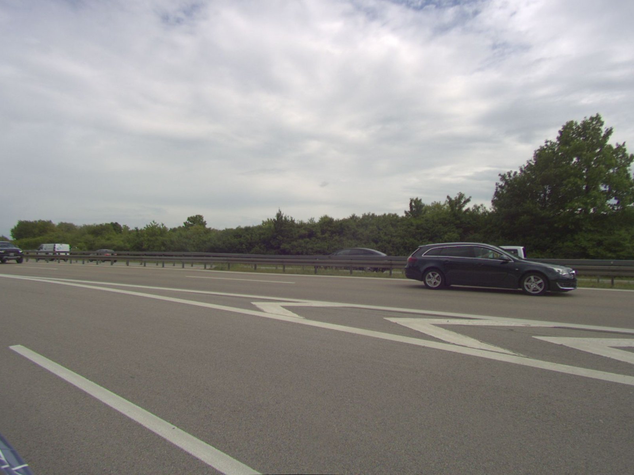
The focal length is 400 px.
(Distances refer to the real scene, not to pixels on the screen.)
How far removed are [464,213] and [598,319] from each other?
31922 mm

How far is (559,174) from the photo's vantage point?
31.9 meters

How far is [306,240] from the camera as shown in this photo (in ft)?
143

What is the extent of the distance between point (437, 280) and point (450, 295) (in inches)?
56.3

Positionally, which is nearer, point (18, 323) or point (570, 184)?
point (18, 323)

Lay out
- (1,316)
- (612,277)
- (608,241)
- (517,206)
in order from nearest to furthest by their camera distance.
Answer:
1. (1,316)
2. (612,277)
3. (608,241)
4. (517,206)

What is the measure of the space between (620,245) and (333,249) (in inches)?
919

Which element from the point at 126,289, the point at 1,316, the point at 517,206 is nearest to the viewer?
the point at 1,316

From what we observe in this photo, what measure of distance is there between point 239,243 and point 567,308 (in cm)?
4125

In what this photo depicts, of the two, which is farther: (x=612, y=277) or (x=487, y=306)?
(x=612, y=277)

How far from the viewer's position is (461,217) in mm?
37254

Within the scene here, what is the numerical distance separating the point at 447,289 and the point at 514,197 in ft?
85.8

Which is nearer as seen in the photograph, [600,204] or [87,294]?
[87,294]

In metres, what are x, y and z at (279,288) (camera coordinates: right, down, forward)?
(-1.25, 1.65, 13.07)

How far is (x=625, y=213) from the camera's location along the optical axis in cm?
3158

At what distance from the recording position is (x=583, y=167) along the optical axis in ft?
118

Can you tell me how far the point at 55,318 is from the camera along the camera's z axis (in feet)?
25.3

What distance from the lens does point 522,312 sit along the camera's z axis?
8261 mm

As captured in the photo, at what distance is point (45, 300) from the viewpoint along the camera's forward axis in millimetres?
10383

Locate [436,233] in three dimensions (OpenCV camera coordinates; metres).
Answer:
(11.03, -0.34, 36.98)

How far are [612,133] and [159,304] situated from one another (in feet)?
120

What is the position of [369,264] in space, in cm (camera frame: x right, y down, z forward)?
(178, 90, 1369)

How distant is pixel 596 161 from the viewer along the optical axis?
3132 cm
